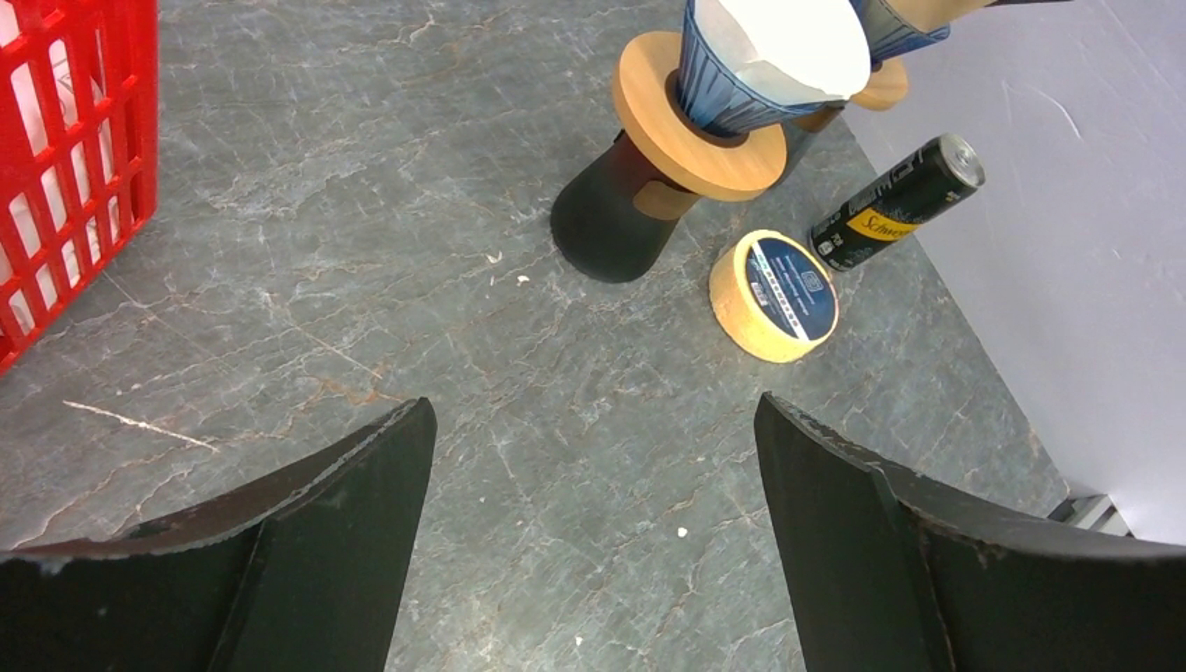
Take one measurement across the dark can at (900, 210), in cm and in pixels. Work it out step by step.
True span ≈ 5.4 cm
Opposite edges: (879, 178), (913, 230)
Apparent span = √((913 − 879)² + (230 − 178)²) = 62 px
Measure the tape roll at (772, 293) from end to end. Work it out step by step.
True span ≈ 10.3 cm
Opposite edges: (727, 252), (819, 344)
Apparent span = √((819 − 727)² + (344 − 252)²) = 130 px
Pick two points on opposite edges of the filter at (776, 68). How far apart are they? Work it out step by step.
True span ≈ 9.8 cm
Opposite edges: (680, 68), (869, 68)
Apparent span = 869 − 680 = 189 px
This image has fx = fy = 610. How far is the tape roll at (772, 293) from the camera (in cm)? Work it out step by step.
Distance from the camera = focal length × true span / apparent span = 610 × 10.3 / 130 = 48.3 cm
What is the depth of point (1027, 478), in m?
0.596
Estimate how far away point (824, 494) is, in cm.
10.4
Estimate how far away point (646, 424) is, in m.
0.423
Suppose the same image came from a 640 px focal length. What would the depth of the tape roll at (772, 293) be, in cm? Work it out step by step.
Distance from the camera = focal length × true span / apparent span = 640 × 10.3 / 130 = 50.7 cm
